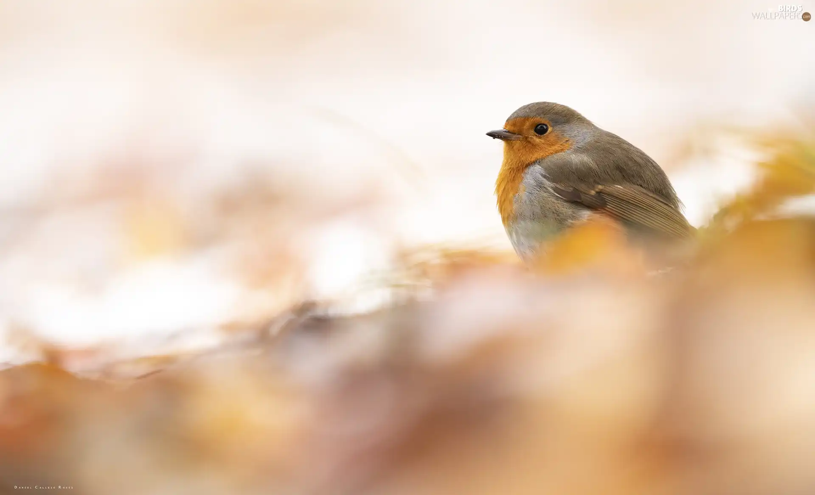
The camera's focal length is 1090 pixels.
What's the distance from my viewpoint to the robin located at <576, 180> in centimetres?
52.5 cm
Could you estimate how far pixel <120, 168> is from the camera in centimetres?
49.6 cm
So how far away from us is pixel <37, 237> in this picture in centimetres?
45.1 cm
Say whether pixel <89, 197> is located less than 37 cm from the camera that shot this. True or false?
False
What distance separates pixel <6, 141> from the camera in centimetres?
52.9 cm
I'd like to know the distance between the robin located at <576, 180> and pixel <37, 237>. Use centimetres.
24.7 cm
